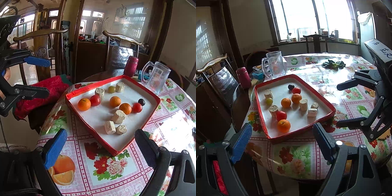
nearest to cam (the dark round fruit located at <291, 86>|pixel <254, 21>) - the dark round fruit located at <291, 86>
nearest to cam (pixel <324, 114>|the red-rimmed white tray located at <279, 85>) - pixel <324, 114>
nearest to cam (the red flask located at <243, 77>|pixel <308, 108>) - pixel <308, 108>
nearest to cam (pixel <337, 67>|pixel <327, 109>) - pixel <327, 109>
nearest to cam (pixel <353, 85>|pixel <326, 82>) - pixel <353, 85>
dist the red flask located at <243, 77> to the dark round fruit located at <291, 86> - 316mm
